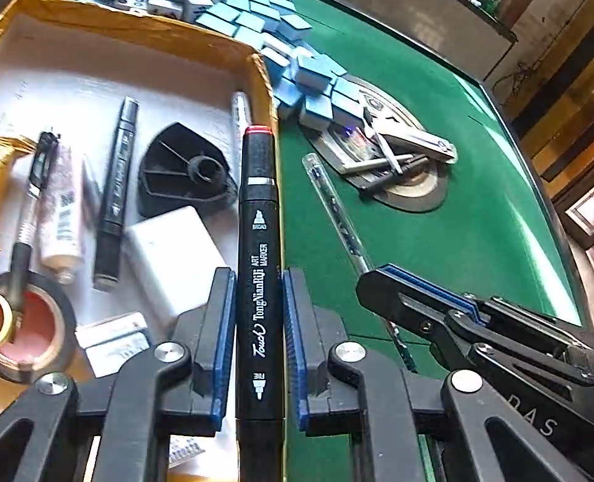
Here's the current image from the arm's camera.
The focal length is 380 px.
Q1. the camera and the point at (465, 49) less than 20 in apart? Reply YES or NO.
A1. NO

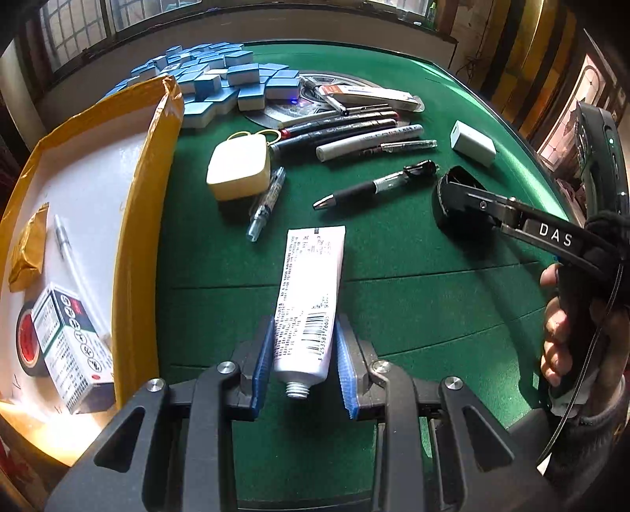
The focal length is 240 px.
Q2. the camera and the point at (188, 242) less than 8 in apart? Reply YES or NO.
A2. YES

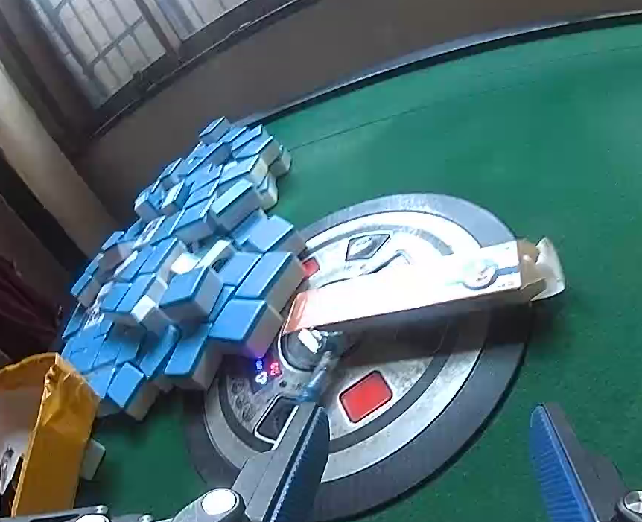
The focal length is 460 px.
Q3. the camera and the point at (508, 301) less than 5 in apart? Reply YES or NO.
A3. NO

